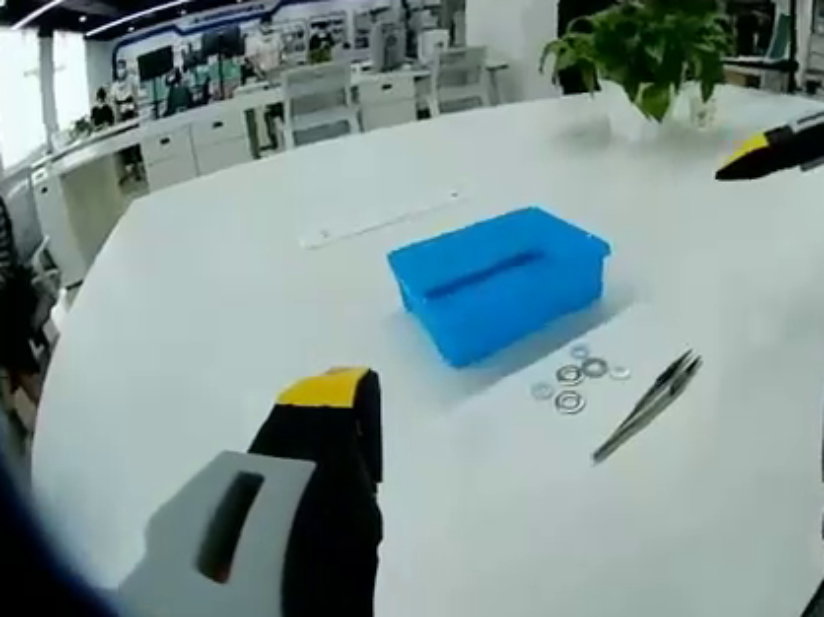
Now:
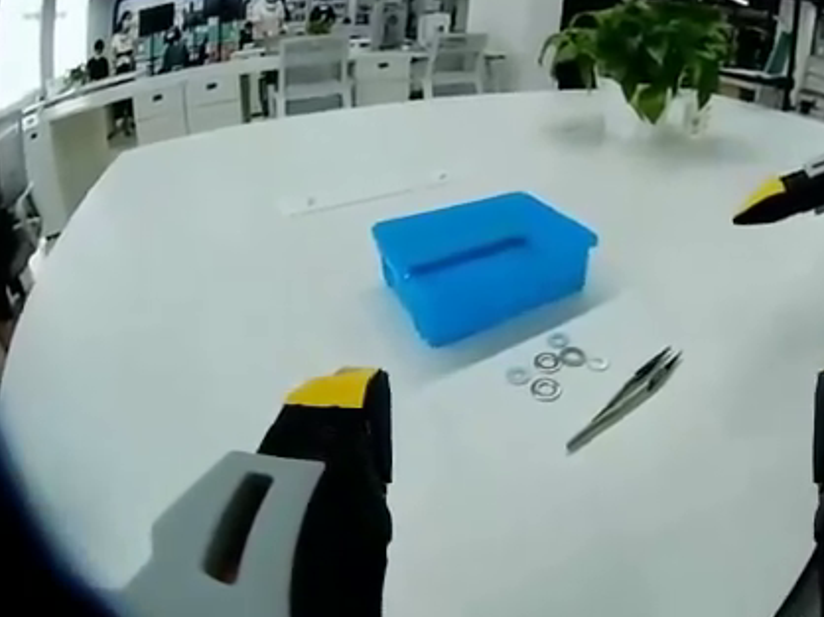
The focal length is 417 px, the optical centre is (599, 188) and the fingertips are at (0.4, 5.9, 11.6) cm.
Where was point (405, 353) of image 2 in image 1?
[428, 376]
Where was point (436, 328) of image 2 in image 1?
[458, 349]
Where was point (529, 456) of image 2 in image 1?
[553, 468]
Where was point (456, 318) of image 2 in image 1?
[476, 338]
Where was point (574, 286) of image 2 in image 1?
[591, 296]
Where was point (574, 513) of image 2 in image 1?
[601, 521]
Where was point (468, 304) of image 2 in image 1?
[487, 323]
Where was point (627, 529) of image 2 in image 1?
[653, 534]
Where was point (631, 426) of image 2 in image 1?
[655, 433]
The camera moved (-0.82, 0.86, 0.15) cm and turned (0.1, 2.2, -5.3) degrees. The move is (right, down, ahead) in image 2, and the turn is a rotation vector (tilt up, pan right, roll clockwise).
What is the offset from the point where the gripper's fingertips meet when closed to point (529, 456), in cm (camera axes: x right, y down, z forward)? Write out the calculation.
Match in image 1: (553, 468)
Lens distortion: too large to triangulate
Depth by eye ≈ 20.0 cm
Right of the camera ≈ -4.0 cm
Down from the camera ≈ 15.3 cm
From the fingertips = (right, down, depth) - fingertips = (-4.0, 15.3, 20.0) - (0.4, 5.9, 11.6) = (-4.4, 9.4, 8.4) cm
Between the fingers? no
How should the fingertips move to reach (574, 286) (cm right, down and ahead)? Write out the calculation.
Match in image 1: (591, 296)
Lens distortion: small
Corrected for the turn = (591, 296) rotated by (-0.1, -2.2, 5.3) degrees = (565, 295)
Parallax in x = 565 - 574 = -9 px, too small to triangulate
Depth by eye ≈ 36.0 cm
Right of the camera ≈ -2.2 cm
Down from the camera ≈ 8.7 cm
From the fingertips = (right, down, depth) - fingertips = (-2.2, 8.7, 36.0) - (0.4, 5.9, 11.6) = (-2.6, 2.8, 24.4) cm
Between the fingers? no
